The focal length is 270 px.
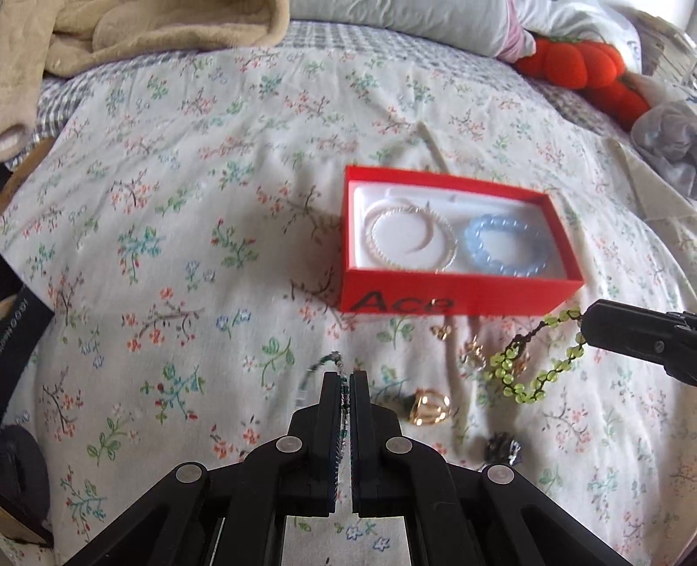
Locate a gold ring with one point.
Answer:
(429, 409)

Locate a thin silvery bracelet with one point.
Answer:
(412, 237)

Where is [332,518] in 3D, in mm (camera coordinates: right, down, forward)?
(-10, 127, 149)

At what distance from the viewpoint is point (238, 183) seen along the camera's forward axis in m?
0.268

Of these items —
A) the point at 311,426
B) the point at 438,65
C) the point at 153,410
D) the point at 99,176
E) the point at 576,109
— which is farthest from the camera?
the point at 576,109

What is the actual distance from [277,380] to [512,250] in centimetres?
19.2

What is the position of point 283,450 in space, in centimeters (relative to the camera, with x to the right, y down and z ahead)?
(-1.7, 4.1, 7.4)

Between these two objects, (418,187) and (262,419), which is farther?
(418,187)

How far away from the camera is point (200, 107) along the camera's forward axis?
0.360 meters

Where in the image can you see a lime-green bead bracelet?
[527, 370]

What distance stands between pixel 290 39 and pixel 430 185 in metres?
0.401

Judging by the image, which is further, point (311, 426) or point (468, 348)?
point (468, 348)

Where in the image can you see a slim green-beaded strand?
[323, 364]

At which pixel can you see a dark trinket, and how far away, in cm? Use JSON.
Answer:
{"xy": [503, 449], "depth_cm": 17.8}

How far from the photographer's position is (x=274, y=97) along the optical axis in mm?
369

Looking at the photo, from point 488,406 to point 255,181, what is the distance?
0.267m

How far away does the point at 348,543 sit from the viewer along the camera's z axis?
0.463 feet

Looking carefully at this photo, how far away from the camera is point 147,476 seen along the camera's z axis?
5.55 inches

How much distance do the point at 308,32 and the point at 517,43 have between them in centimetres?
49.9

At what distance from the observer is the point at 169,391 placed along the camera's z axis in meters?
0.171

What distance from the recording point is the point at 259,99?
36.8cm

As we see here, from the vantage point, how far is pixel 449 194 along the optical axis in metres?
0.238

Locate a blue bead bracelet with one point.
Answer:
(505, 246)
